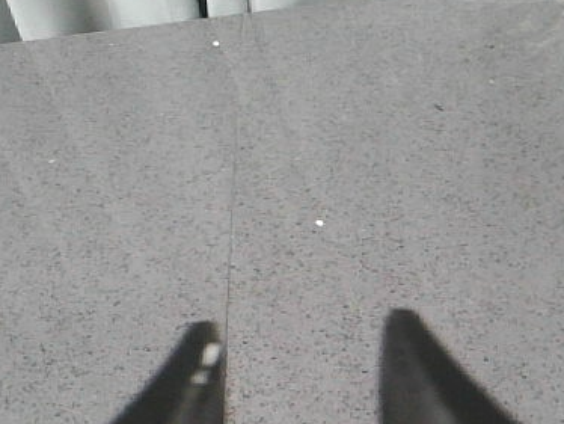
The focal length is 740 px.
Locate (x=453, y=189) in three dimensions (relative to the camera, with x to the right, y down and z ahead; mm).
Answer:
(123, -16, 533)

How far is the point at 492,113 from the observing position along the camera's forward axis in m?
0.583

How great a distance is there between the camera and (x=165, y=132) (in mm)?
628

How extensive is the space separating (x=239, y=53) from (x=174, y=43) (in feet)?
0.240

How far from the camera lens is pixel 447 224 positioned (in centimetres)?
51.1

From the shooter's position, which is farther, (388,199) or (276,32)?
(276,32)

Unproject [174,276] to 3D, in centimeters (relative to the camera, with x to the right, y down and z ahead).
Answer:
(-7.4, 4.4, 51.5)

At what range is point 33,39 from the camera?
0.763 m

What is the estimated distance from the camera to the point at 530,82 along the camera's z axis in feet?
1.976

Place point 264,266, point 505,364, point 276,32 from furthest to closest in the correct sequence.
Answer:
1. point 276,32
2. point 264,266
3. point 505,364

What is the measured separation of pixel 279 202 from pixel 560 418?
9.43 inches

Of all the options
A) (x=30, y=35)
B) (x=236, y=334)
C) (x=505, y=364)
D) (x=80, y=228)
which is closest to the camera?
(x=505, y=364)

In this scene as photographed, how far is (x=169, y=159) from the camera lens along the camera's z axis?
60.4 cm

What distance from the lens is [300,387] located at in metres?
0.443

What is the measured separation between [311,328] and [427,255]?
9.3 cm

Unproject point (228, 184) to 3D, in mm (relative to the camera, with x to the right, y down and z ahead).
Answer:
(-41, -21, 572)

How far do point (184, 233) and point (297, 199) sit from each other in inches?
3.39

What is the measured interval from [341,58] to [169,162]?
0.612 feet

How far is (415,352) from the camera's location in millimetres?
99

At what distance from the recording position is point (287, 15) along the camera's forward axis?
728mm

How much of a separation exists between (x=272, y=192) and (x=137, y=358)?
159 mm

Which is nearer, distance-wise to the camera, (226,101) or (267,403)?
(267,403)
